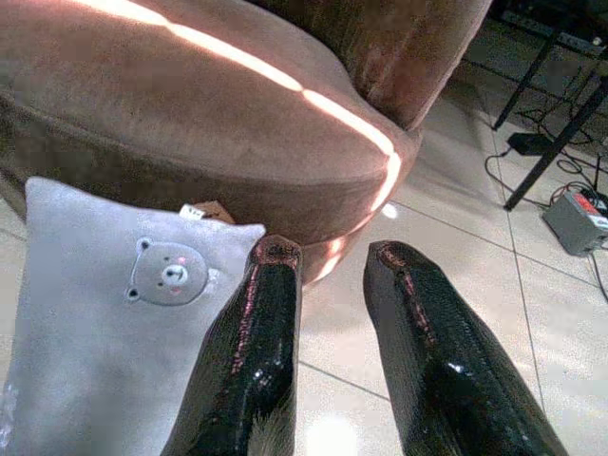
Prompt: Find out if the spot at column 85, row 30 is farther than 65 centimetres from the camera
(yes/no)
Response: No.

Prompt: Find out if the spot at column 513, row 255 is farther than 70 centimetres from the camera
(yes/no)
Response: Yes.

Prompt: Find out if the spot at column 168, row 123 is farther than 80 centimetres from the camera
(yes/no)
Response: No.

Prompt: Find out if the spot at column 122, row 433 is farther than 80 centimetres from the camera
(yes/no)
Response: No.

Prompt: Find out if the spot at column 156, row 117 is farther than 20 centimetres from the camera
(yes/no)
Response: Yes.

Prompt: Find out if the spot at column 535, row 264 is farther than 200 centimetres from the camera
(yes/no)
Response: No.

